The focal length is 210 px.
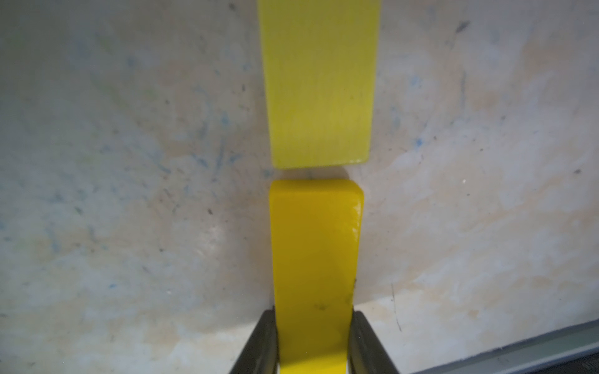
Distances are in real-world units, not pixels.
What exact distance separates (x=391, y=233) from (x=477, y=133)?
0.046 metres

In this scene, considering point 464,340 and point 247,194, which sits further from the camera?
point 464,340

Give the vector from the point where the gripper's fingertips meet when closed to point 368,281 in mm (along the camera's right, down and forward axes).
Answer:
(28, -14, 2)

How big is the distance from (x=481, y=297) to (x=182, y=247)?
14.9 centimetres

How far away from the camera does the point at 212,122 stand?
0.063m

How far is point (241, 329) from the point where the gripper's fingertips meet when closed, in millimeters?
32

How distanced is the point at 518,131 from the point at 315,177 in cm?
7.8

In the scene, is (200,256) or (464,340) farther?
(464,340)

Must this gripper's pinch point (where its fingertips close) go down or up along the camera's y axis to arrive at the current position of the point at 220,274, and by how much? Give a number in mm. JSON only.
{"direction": "up", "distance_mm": 22}

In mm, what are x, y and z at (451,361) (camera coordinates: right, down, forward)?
(93, 98, 134)

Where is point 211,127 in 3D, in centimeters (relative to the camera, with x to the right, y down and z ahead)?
(-2.9, -2.0, 6.3)

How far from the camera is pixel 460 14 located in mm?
61

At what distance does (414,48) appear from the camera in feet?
0.206

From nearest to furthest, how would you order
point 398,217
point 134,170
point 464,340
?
point 134,170 < point 398,217 < point 464,340

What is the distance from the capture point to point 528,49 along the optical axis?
0.222 ft

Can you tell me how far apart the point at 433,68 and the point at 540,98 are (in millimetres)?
45

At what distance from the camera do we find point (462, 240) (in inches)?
3.75

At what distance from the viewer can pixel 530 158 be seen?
0.083m

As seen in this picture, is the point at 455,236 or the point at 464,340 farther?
the point at 464,340

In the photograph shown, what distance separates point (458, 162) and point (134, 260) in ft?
0.411

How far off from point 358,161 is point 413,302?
0.085 metres

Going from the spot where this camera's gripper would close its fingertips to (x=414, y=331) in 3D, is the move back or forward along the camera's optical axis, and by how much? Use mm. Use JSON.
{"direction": "forward", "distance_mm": 21}

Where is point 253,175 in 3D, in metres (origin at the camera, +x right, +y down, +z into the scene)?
(-0.018, -0.007, 0.071)

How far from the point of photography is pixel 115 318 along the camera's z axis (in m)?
0.085

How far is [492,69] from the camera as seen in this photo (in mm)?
68

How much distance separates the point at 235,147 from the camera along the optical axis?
0.218 ft

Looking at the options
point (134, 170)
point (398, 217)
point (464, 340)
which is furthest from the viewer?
point (464, 340)
